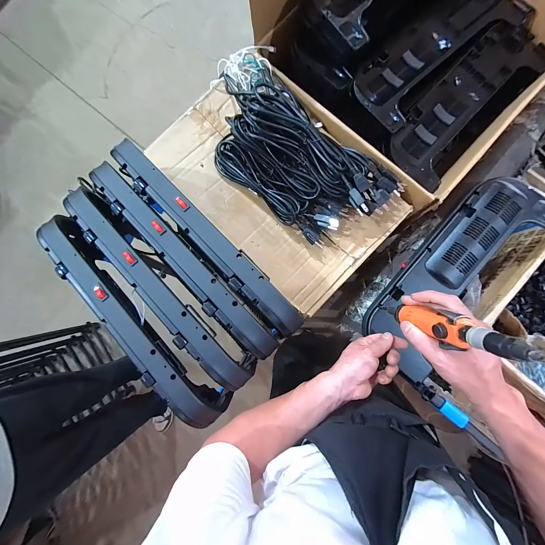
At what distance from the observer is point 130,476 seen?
4.574 feet

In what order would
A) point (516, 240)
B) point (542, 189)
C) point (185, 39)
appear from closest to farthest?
1. point (516, 240)
2. point (542, 189)
3. point (185, 39)

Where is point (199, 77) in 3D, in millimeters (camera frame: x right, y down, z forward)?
(-487, -1301, 1551)

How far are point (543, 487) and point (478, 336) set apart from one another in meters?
0.197

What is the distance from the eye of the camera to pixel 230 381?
0.388m

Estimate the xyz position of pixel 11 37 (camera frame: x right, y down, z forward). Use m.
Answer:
(-1.728, -1.557, 1.541)

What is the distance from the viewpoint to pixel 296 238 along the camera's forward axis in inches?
20.90

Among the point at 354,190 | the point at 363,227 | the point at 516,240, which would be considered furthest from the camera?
the point at 516,240

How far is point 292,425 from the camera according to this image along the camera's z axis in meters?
0.385

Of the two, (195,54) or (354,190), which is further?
(195,54)

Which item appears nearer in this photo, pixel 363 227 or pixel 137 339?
pixel 137 339

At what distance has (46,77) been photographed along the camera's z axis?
5.082 ft

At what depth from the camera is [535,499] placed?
0.275 meters

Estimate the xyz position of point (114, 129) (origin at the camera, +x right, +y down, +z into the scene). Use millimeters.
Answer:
(-1042, -944, 1530)

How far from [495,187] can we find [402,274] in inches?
10.48

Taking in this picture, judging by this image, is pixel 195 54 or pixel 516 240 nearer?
pixel 516 240

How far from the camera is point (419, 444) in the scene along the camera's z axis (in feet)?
1.069

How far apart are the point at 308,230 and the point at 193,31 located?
1928mm

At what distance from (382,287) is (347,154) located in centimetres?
30.2

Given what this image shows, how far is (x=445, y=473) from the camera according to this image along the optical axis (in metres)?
0.287

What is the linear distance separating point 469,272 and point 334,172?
0.352 m

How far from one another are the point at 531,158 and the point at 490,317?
0.406m

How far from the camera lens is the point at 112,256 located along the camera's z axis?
390 millimetres
